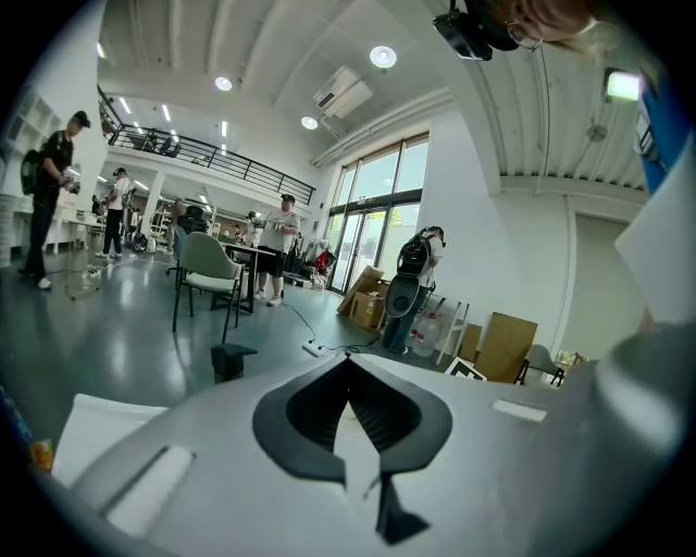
### what's the real distance point (x=455, y=344) to point (x=210, y=285)
[meters]
2.72

### what's the real distance point (x=236, y=158) to point (x=462, y=292)
[meters]
7.08

### what's the real distance point (x=238, y=163) to point (x=485, y=335)
[meters]
7.56

### Who's closer to the camera, point (x=485, y=335) or point (x=210, y=285)?
point (x=210, y=285)

### What depth would a depth sensor at the camera report for point (x=313, y=176) (meters)?
5.95

